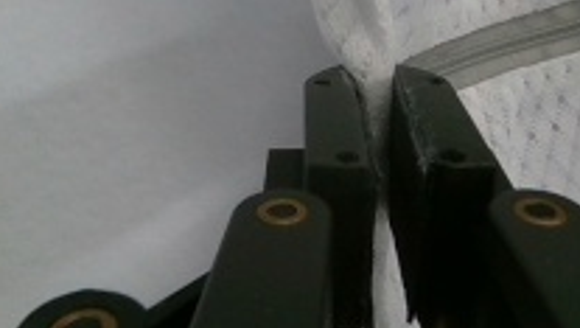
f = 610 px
Operator: Tell me the distance from the viewpoint to the point at (514, 130).
a: 3.7 centimeters
b: 7.7 centimeters
c: 32.5 centimeters
d: 15.8 centimeters
Robot: d
Operator: Depth to the point at (105, 197), please.
a: 17.8 centimeters
b: 12.1 centimeters
Robot: b
Operator: Which sits in front relative to the camera, the point at (558, 49) or the point at (281, 130)?
a: the point at (281, 130)
b: the point at (558, 49)
Robot: a
Operator: Tell me how far it is between the point at (558, 49) and the point at (281, 130).
a: 15.1 centimeters
b: 50.6 centimeters
c: 8.2 centimeters
d: 27.6 centimeters
Robot: c
Operator: What's the distance from my viewpoint to the point at (326, 79)?
a: 48.8 centimeters
b: 23.1 centimeters
c: 11.0 centimeters
d: 102.9 centimeters
Robot: c
